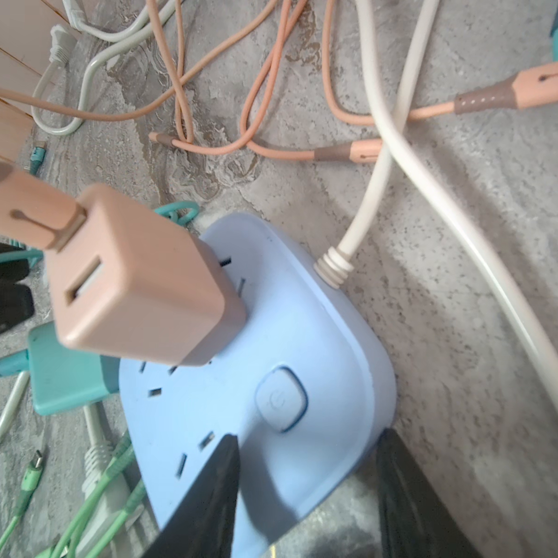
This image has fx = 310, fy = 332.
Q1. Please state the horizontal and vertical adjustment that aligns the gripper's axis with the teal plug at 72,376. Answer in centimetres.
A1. Shift 10.8 centimetres to the left and 2.2 centimetres down.

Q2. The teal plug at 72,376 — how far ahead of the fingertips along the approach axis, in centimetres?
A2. About 5.3 centimetres.

